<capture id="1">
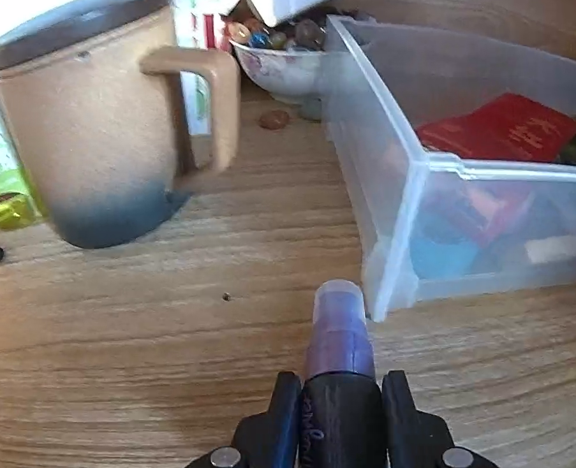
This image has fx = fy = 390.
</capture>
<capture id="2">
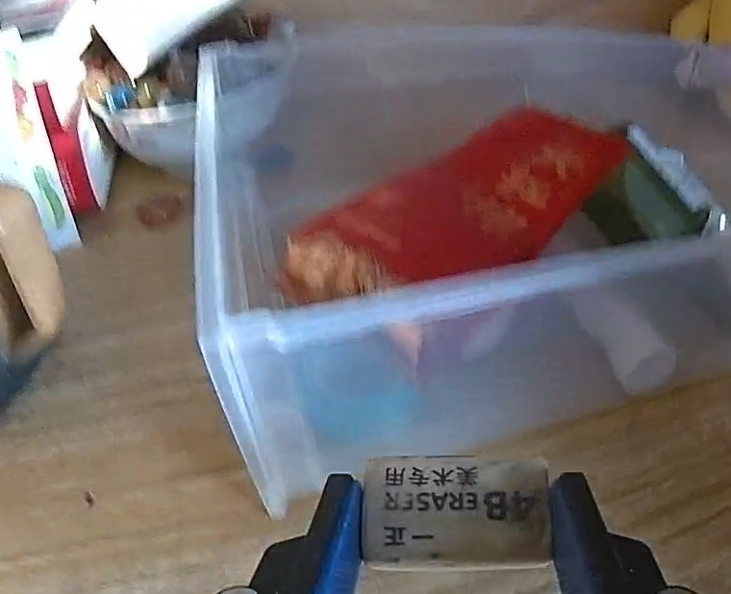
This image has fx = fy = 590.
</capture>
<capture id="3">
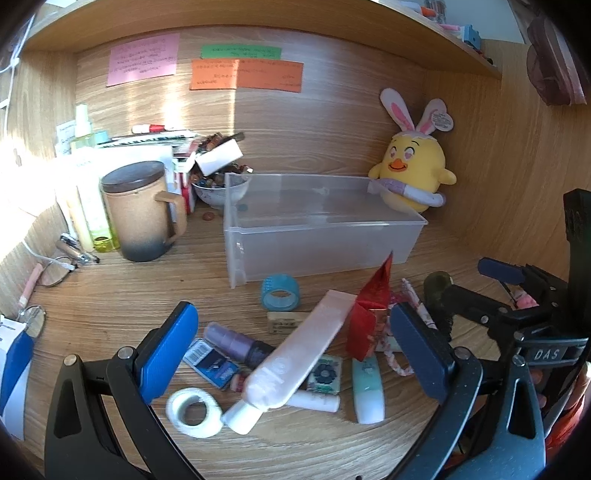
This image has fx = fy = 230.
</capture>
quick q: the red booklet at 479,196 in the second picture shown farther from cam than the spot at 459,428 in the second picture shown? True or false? True
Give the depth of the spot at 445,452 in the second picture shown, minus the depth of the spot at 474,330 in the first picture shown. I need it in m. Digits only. 0.030
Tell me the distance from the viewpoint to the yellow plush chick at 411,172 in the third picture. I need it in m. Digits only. 0.392
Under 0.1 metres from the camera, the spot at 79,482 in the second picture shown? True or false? False
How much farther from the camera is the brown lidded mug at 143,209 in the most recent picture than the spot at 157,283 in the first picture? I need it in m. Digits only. 0.051
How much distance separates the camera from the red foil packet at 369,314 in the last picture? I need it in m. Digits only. 0.155
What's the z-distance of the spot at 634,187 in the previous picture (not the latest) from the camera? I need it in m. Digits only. 0.209
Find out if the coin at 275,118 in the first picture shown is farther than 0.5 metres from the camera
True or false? False
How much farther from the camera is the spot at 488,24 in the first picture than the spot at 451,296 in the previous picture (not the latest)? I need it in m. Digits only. 0.189
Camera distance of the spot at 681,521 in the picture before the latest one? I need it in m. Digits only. 0.155
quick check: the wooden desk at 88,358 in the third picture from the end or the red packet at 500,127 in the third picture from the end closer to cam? wooden desk
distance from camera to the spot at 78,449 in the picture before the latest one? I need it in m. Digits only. 0.183
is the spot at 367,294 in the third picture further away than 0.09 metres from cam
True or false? True
